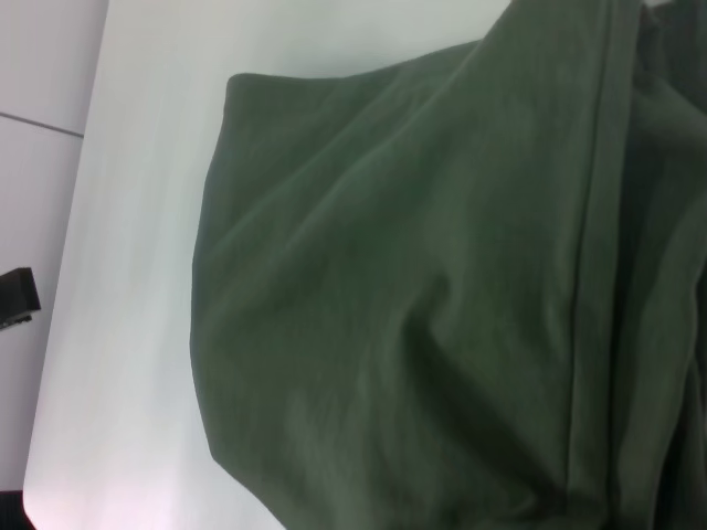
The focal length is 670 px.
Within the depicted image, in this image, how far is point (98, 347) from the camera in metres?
0.60

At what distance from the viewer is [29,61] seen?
0.72m

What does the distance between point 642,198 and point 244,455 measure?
19.0 cm

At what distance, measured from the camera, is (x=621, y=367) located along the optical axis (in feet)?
0.64

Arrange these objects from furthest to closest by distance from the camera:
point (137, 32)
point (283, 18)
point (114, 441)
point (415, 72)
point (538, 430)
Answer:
point (137, 32) → point (114, 441) → point (283, 18) → point (415, 72) → point (538, 430)

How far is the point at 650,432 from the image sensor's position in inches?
7.44

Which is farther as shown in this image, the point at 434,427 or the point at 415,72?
the point at 415,72

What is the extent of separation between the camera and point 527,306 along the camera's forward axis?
0.681 ft

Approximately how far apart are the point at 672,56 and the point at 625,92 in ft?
0.07

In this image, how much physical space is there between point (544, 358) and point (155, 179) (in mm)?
435

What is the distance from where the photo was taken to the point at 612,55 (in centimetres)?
21.1

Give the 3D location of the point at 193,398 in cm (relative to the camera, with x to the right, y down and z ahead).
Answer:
(-11.0, 8.7, 44.6)

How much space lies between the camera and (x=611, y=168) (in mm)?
204

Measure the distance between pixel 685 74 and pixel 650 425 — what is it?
10.8 centimetres

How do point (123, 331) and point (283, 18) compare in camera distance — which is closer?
point (283, 18)

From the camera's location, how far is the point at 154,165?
56.6 centimetres

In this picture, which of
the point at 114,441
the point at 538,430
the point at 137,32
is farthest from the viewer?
the point at 137,32

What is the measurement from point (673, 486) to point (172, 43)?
1.710ft

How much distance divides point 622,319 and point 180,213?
38.2cm

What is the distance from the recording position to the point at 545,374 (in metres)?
0.20

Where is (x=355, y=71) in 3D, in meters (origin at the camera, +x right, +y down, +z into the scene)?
(-0.003, -0.105, 0.360)

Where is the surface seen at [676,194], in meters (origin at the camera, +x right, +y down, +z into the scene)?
(0.094, -0.022, 0.201)
